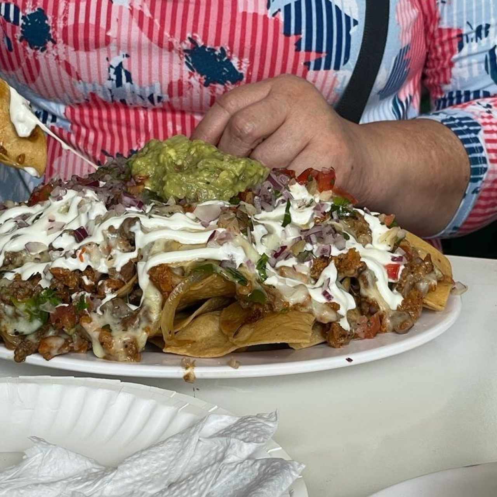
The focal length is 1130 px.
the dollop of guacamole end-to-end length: 0.086 m.
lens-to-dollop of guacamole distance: 0.703 m.
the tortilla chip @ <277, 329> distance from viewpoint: 0.624 m.
